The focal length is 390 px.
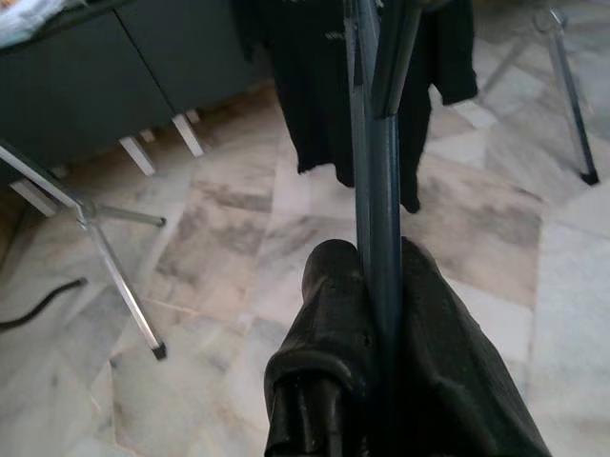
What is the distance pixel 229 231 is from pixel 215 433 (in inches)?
21.09

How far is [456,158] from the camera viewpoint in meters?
1.052

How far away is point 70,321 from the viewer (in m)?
1.054

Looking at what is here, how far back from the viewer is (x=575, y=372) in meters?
0.654

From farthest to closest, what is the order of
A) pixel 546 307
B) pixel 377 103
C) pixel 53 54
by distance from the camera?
pixel 53 54, pixel 546 307, pixel 377 103

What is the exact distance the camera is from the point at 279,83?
0.814m

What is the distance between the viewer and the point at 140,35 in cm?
99.7

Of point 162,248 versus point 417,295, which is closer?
point 417,295

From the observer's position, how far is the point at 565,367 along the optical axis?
2.178 ft

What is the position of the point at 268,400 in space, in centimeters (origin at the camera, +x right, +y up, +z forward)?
(-0.6, -2.9, 6.1)

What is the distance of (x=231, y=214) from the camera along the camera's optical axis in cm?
116.1

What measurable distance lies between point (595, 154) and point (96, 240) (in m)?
1.212

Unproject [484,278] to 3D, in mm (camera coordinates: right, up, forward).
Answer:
(383, -119, 812)

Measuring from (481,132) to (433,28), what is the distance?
0.631 metres

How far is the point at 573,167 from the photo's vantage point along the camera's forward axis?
36.53 inches

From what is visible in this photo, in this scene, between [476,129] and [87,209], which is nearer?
[87,209]

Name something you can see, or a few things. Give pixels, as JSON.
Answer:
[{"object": "hanger", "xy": [374, 142]}]

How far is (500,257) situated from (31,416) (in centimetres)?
113.6
